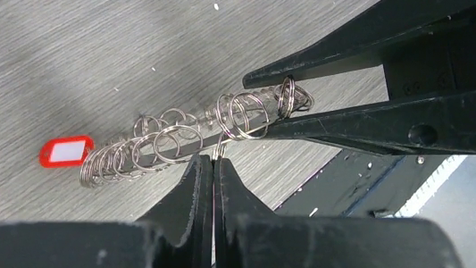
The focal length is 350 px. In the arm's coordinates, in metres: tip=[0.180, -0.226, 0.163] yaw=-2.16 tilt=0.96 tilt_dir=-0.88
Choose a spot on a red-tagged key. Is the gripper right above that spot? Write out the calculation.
Red-tagged key: at (67, 151)
Where the gripper would land: (143, 146)
Offset right in the picture ≈ -0.057 m
Offset up in the picture ≈ -0.001 m
Picture right, in the arm's axes = (cos(yaw), sin(yaw)) = (cos(-2.16), sin(-2.16)) = (-0.556, -0.831)
Picture up, in the arm's axes = (-sin(yaw), cos(yaw)) = (0.831, -0.556)
Move = offset right × picture right + offset up × picture up = -0.057 × (-0.556, -0.831) + (-0.001) × (0.831, -0.556) = (0.031, 0.048) m
Goal = tip + move = (0.180, -0.226) + (0.031, 0.048) = (0.211, -0.178) m
Length of the move = √(0.031² + 0.048²) = 0.057 m
Lined up (within 0.02 m)? 0.057 ≥ 0.02, so no
